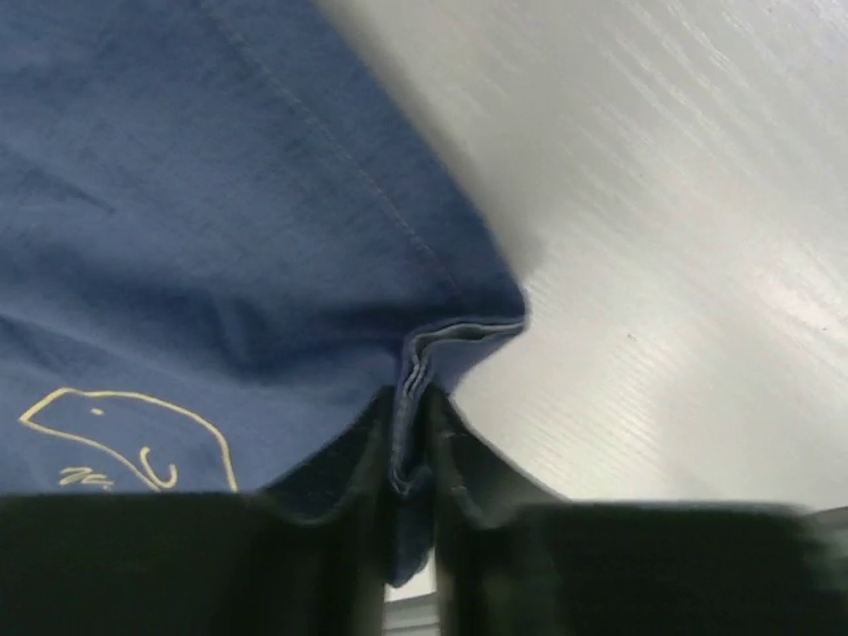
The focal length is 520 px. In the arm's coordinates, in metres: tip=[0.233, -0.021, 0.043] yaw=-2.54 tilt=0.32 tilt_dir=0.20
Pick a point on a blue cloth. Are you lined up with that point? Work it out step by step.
Blue cloth: at (199, 199)
Spot straight below the gripper: (419, 373)
Offset right in the picture ≈ -0.072 m
Offset up in the picture ≈ 0.038 m
Picture right, in the arm's axes = (cos(yaw), sin(yaw)) = (cos(-2.54), sin(-2.54)) = (-0.824, -0.566)
Picture up, in the arm's axes = (-sin(yaw), cos(yaw)) = (0.566, -0.824)
Move = offset right * picture right + offset up * picture up = -0.072 * (-0.824, -0.566) + 0.038 * (0.566, -0.824) = (0.081, 0.009) m
Target = tip + move = (0.233, -0.021) + (0.081, 0.009) = (0.314, -0.012) m
Length of the move = sqrt(0.081^2 + 0.009^2) = 0.081 m
Lined up (within 0.02 m)? 0.081 >= 0.02, so no
